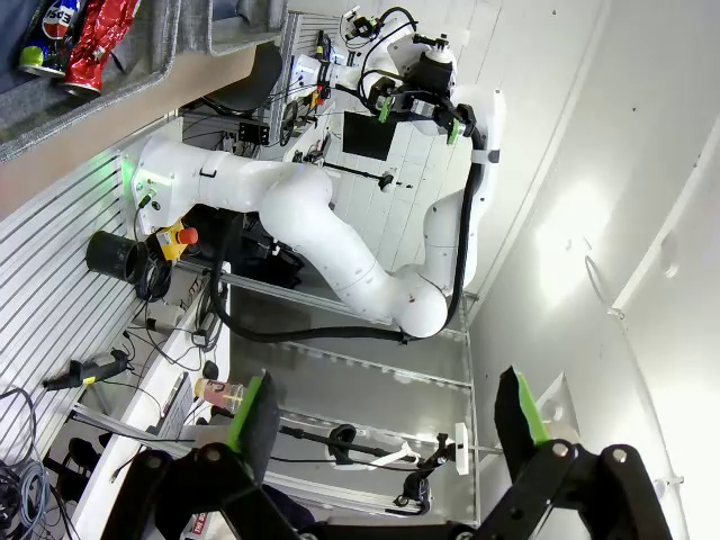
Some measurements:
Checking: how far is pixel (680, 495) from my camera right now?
108.4 centimetres
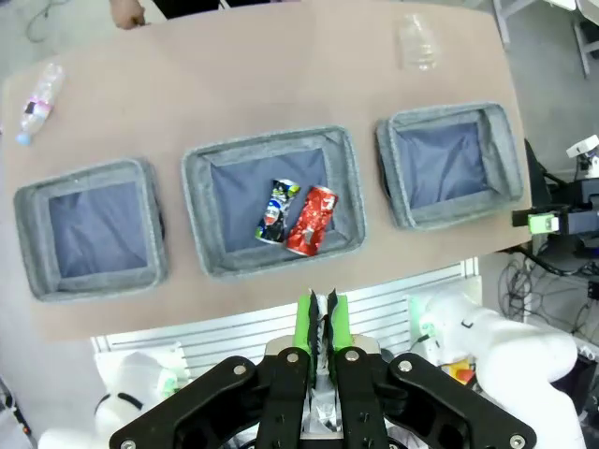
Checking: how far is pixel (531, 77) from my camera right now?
172.9 centimetres
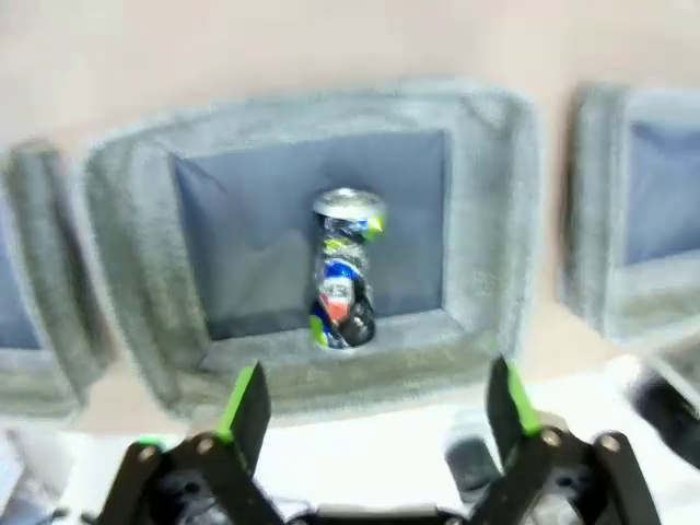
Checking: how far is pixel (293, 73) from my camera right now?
25.7 centimetres
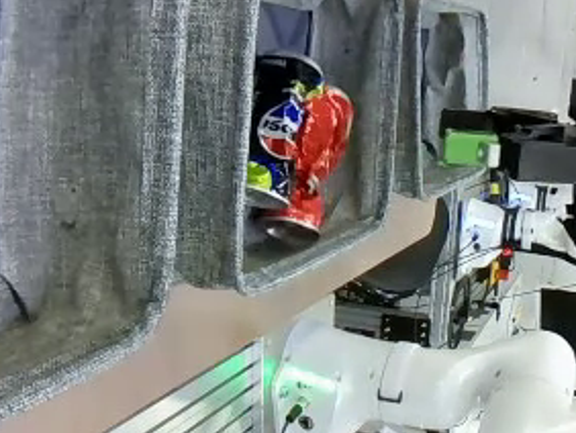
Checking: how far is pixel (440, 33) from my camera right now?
95.1 centimetres
